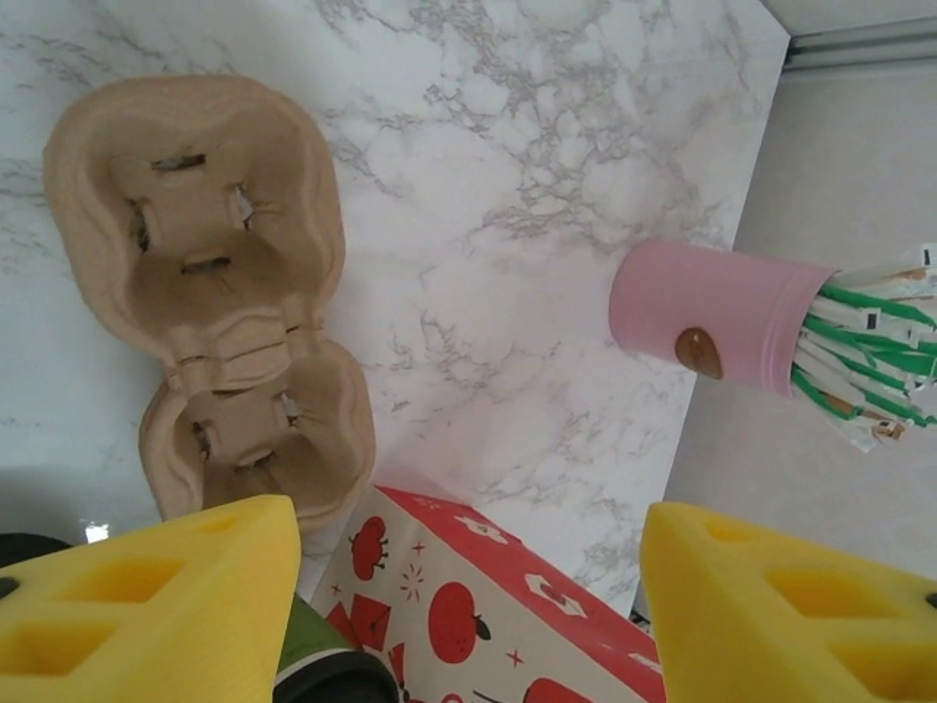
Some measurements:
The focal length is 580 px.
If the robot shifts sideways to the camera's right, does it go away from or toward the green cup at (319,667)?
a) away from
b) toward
a

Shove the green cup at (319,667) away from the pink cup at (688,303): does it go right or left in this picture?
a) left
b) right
a

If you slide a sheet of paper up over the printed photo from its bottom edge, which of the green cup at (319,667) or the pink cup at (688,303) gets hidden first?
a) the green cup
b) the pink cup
a

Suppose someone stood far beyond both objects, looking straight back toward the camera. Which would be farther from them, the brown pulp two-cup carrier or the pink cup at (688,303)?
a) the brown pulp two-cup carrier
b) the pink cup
a

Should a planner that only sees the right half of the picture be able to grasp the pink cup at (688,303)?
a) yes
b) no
a

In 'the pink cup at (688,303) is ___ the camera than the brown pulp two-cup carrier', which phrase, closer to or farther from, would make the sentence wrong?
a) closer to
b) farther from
a

